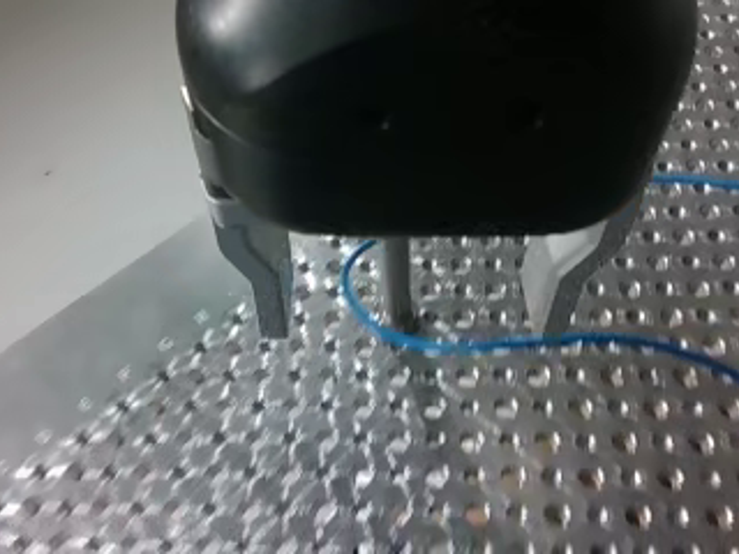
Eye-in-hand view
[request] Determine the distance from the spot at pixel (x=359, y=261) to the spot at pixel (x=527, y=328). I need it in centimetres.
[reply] 8.1 cm
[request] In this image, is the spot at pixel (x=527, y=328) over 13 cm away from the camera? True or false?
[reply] true
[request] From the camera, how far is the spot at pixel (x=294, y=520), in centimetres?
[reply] 25.8 cm
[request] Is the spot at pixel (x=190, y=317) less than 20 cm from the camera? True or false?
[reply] false
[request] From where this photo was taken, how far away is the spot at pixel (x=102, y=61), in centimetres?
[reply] 41.5 cm
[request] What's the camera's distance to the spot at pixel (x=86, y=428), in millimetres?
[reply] 284 mm
